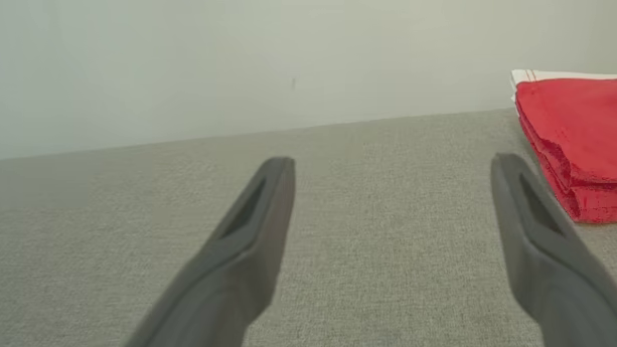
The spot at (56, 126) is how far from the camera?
71.8 cm
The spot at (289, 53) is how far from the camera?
61.5 cm
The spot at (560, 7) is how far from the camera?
52.3 cm
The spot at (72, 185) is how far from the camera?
44.2 cm
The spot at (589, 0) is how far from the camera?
51.3 cm
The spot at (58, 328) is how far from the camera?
28.4 cm
